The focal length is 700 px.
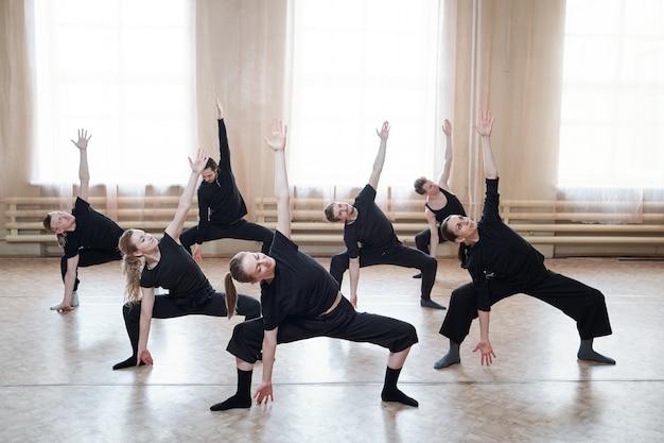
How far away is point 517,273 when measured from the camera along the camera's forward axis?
3.91 m

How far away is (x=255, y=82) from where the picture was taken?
7273 mm

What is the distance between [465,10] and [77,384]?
5.43 meters

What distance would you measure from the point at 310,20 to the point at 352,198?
187 cm

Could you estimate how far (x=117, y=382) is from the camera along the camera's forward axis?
371cm

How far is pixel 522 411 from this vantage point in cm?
333

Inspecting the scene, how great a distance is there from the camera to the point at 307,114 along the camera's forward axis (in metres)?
7.32

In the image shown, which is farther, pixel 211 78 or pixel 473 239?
pixel 211 78

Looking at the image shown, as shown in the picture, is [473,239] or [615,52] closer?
[473,239]

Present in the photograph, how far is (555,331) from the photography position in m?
4.70

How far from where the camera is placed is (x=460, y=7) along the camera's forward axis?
23.9ft

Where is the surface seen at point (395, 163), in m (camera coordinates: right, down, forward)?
(0.66, -0.61, 7.35)

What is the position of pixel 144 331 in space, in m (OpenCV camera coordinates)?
(-1.03, 0.61, 3.88)

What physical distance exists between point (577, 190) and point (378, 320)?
4.81 m

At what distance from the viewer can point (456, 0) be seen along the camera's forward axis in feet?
23.7

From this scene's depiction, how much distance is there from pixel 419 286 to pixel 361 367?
7.35ft

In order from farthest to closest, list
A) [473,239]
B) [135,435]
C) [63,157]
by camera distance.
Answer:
[63,157], [473,239], [135,435]

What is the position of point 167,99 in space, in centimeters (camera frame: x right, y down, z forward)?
(-170, -125, 724)

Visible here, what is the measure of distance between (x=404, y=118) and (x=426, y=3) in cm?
120

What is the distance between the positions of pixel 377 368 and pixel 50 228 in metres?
2.59

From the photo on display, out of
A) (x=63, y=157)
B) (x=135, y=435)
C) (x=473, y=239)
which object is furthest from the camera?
(x=63, y=157)

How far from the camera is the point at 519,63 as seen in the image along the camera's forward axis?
7.36 m

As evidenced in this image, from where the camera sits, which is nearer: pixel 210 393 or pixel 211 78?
pixel 210 393
